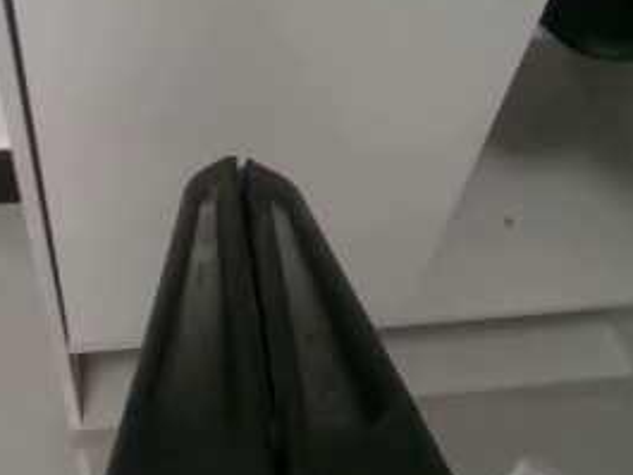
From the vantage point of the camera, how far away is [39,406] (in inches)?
22.34

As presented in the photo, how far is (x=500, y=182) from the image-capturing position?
0.61 m

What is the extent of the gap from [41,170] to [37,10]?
0.09 meters

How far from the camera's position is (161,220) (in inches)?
15.20

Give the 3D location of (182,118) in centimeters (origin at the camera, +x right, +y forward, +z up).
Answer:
(-5.9, 33.7, 5.2)

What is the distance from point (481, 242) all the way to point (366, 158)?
0.21m

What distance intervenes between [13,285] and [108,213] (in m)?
0.29

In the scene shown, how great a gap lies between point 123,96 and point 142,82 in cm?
1.1

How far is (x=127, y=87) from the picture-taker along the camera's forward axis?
1.034ft

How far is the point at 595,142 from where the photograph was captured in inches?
25.59

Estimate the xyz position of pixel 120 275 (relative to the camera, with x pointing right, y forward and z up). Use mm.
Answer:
(-107, 414, -21)

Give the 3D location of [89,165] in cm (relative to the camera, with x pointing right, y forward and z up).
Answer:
(-10.4, 34.4, 3.2)

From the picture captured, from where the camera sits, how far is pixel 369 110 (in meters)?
0.36

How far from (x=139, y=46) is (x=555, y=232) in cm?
38.5

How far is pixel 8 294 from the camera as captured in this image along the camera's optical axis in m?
0.61

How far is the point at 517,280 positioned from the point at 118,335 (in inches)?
10.90

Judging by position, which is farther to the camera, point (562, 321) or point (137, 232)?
point (562, 321)

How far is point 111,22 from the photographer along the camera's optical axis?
0.29 metres

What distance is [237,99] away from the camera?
336mm
